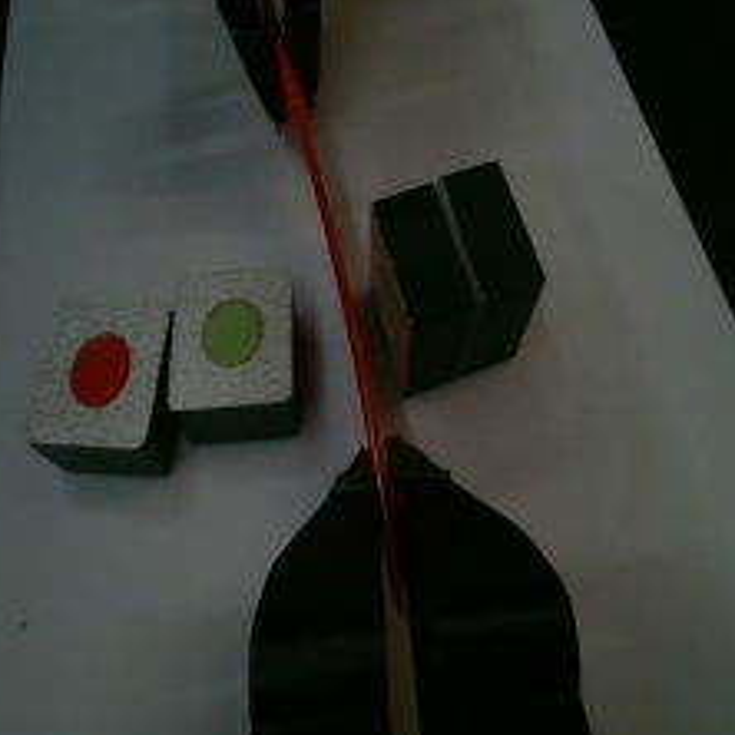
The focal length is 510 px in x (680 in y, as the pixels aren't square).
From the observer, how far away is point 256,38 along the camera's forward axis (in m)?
0.156

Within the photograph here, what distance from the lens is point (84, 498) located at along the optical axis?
0.147 metres

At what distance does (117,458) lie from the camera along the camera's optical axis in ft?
0.450

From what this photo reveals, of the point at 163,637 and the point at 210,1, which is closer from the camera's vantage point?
the point at 163,637

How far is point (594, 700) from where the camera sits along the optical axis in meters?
0.126

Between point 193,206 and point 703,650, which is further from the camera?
point 193,206

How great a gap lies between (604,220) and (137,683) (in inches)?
7.07

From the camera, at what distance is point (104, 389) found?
136 millimetres

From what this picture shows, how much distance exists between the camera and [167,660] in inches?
5.19

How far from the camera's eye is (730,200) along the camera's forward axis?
7.03 inches

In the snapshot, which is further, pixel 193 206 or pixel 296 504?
pixel 193 206

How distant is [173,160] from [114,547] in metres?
0.104

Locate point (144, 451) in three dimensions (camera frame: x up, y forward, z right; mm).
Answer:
(-17, 133, -58)

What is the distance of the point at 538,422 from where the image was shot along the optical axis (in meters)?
0.151

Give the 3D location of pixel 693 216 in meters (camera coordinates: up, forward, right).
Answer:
(0.040, 0.178, 0.115)

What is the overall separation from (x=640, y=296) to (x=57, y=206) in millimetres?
201

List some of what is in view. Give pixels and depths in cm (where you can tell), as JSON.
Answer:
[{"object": "double block", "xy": [455, 269], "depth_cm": 12.7}, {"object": "knife", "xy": [332, 230]}]

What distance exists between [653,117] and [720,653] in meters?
0.143
